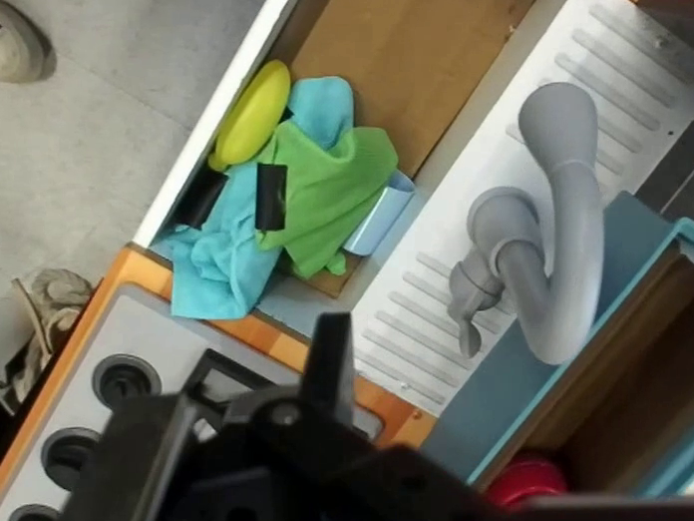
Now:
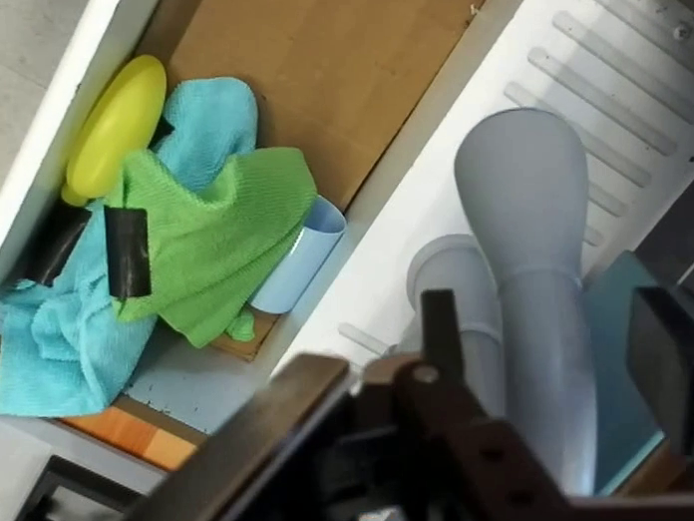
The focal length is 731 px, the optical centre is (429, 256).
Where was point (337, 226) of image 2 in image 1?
[409, 187]
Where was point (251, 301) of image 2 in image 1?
[345, 244]
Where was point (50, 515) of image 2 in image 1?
[204, 393]
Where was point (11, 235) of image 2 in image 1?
[182, 187]
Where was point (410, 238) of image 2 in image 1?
[469, 190]
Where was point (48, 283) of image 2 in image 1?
[198, 227]
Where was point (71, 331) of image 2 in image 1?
[222, 258]
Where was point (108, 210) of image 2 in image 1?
[260, 165]
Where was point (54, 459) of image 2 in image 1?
[209, 351]
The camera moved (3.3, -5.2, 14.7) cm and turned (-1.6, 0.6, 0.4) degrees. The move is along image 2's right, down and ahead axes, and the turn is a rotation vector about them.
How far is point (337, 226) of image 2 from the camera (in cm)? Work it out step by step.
Match in image 1: (409, 187)
Lens distortion: small
Without the rotation = (409, 187) rotated by (1.6, -0.6, -0.4) degrees = (401, 166)
Parallax in x = 401 - 337 = 64 px
Pixels from centre = 401 - 429 = -28 px
Depth = (focal length * move right - pixels from centre * move ahead) / parallax = (731 * 3.3 - (-28) * 14.7) / 64 = (2412.3 - (-411.6)) / 64 = 2823.9 / 64 = 44.1 cm
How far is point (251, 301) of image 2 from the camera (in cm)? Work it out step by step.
Match in image 1: (345, 244)
Lens distortion: small
Without the rotation = (345, 244) rotated by (1.6, -0.6, -0.4) degrees = (337, 224)
Parallax in x = 337 - 251 = 86 px
Pixels from centre = 337 - 429 = -92 px
Depth = (focal length * move right - pixels from centre * move ahead) / parallax = (731 * 3.3 - (-92) * 14.7) / 86 = (2412.3 - (-1352.4)) / 86 = 3764.7 / 86 = 43.8 cm
